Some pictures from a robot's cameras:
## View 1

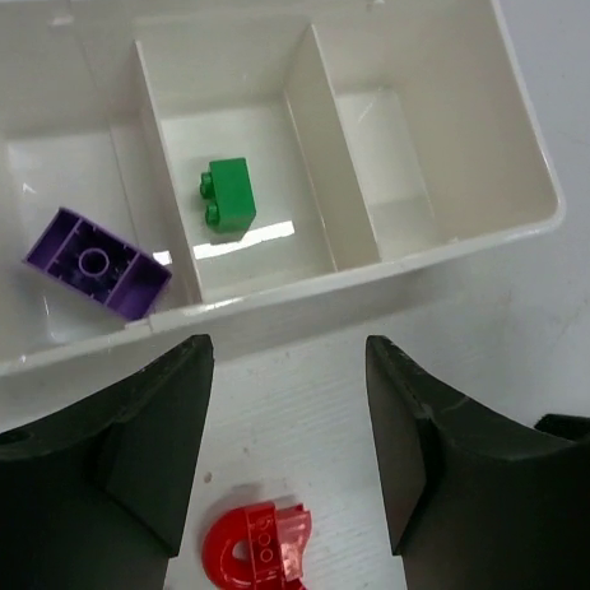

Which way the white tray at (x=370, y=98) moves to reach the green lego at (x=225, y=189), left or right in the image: left.
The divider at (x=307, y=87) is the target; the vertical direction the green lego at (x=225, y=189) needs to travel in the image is up.
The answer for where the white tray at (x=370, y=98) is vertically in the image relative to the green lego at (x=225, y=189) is up.
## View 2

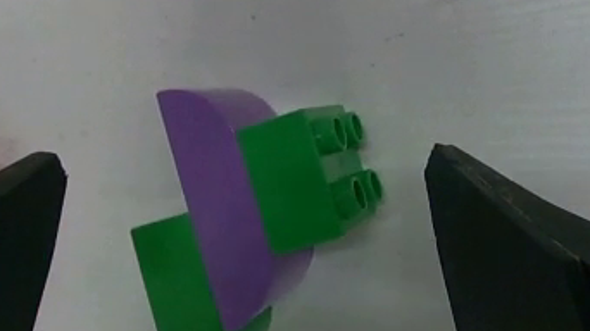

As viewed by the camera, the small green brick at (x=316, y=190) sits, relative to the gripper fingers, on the right.
